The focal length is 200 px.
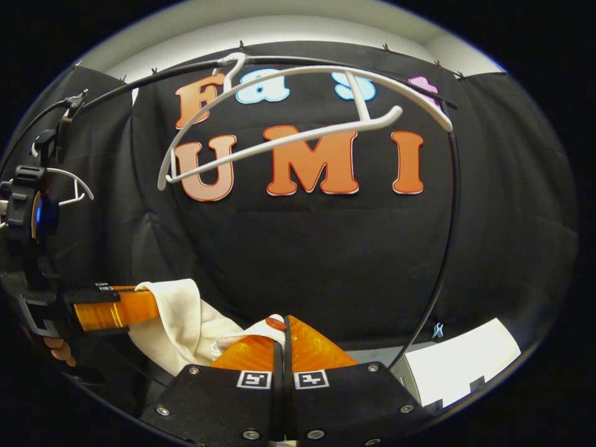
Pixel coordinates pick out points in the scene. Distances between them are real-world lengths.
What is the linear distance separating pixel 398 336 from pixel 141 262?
173.8 centimetres

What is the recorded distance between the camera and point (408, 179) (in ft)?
2.45

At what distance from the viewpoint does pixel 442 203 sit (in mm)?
741

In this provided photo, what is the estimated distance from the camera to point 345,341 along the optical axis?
3.696 feet

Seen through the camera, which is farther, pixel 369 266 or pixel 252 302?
pixel 252 302

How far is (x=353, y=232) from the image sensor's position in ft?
2.84

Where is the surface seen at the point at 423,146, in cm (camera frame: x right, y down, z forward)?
(56.3, -38.7, 68.0)

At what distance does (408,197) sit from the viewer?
2.529ft

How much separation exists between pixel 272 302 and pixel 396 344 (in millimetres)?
1076

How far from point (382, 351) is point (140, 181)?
2.04 metres

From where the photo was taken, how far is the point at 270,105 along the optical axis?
75.6cm

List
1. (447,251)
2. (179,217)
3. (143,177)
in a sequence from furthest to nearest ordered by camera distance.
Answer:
(179,217), (143,177), (447,251)

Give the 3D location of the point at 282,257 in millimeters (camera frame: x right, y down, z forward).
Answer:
(-77, 189, 954)

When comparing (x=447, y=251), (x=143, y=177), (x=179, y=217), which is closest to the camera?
(x=447, y=251)

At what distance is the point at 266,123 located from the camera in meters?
0.79

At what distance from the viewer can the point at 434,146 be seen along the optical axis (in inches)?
26.22

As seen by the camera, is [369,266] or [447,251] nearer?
[447,251]

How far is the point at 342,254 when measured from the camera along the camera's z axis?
90.6cm

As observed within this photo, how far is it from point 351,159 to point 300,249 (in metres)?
0.52

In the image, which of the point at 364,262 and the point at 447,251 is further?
the point at 364,262

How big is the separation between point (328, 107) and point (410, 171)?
1.550ft

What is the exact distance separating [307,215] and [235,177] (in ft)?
1.26

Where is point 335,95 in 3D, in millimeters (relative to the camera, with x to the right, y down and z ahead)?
(181, -637, 681)
